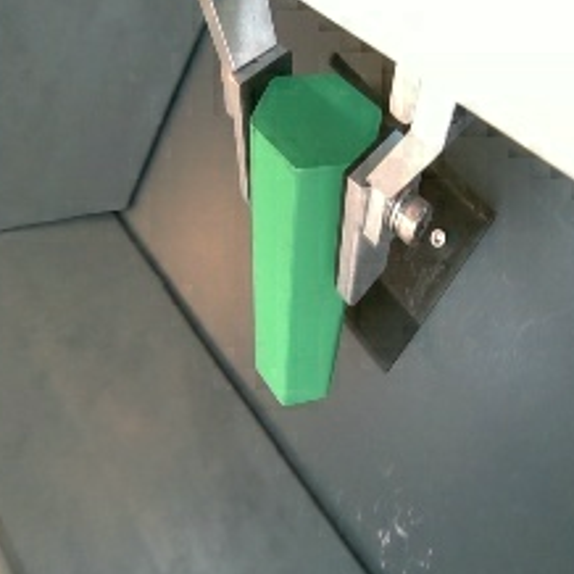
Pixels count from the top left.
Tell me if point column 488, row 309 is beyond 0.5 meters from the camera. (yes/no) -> no
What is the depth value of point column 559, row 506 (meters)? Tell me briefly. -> 0.278 meters or so.
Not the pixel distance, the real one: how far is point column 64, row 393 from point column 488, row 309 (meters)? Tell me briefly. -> roughly 0.358 meters
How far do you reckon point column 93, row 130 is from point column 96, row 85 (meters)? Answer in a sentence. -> They're about 0.032 meters apart.
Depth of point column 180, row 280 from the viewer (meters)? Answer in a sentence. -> That's 0.412 meters.
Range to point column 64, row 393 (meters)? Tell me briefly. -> 0.368 meters or so.
